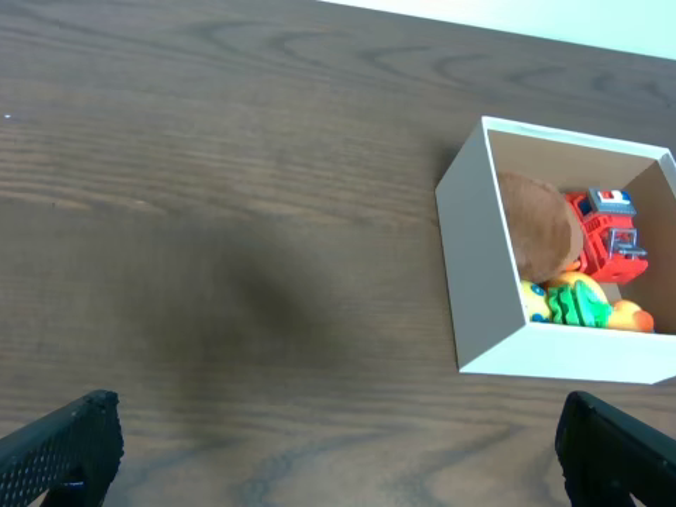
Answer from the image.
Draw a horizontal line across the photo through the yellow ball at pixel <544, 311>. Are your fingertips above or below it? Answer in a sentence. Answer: The fingertips appear below the yellow ball at pixel <544, 311> in the photo.
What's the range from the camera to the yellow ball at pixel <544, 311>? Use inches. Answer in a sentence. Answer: The yellow ball at pixel <544, 311> appears at a camera distance of 14.3 inches.
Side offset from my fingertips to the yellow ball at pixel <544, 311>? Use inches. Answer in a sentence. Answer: Lining my fingers up with the yellow ball at pixel <544, 311> takes a sideways move of 6.6 inches right.
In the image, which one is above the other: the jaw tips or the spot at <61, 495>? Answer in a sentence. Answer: In the image, the jaw tips are above the spot at <61, 495>.
